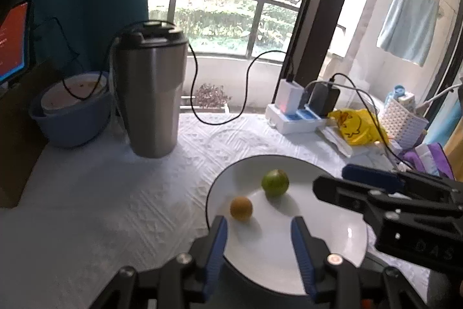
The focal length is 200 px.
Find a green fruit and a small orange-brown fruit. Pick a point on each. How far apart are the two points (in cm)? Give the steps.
Green fruit: at (275, 183), depth ≈ 22.1 cm
Small orange-brown fruit: at (241, 209), depth ≈ 19.0 cm
Difference across the image ≈ 4.3 cm
Depth difference = 22.1 − 19.0 = 3.1 cm
Distance = √(difference across the image² + depth difference²) = √(4.3² + 3.1²) = 5.3 cm
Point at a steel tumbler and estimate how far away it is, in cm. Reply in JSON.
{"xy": [150, 93], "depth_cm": 18.1}
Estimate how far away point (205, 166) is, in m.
0.26
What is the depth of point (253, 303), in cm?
14.8
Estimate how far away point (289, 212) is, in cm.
22.4
